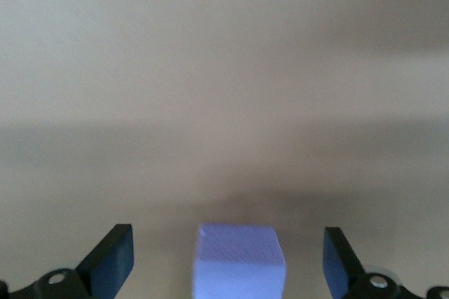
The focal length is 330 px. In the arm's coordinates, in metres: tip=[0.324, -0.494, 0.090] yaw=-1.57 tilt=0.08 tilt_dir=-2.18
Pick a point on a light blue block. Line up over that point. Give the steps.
Light blue block: at (240, 263)
Spot straight below the gripper: (228, 182)
Offset right in the picture ≈ 0.006 m
Offset up in the picture ≈ -0.032 m
Picture right, in the arm's axes = (cos(yaw), sin(yaw)) = (cos(-1.57), sin(-1.57)) = (0.001, -1.000)
Picture up, in the arm's axes = (-sin(yaw), cos(yaw)) = (1.000, 0.001)
Move = offset right × picture right + offset up × picture up = 0.006 × (0.001, -1.000) + (-0.032) × (1.000, 0.001) = (-0.032, -0.006) m
Target = tip + move = (0.324, -0.494) + (-0.032, -0.006) = (0.292, -0.500) m
Distance to move = √((-0.032)² + (-0.006)²) = 0.033 m
Already lined up (within 0.02 m)? 0.033 ≥ 0.02, so no
